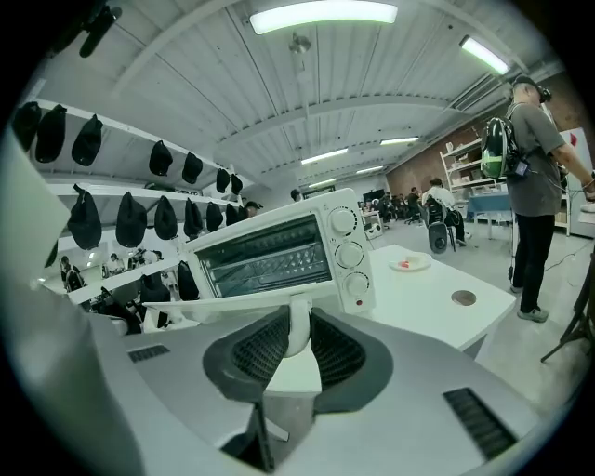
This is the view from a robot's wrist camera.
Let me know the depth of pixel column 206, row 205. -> 108.2 centimeters
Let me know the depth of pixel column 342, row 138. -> 309.0 centimeters
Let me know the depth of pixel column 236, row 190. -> 154.1 centimeters
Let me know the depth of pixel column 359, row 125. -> 262.1 centimeters
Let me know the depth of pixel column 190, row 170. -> 85.1 centimeters
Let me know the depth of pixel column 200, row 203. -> 97.1 centimeters
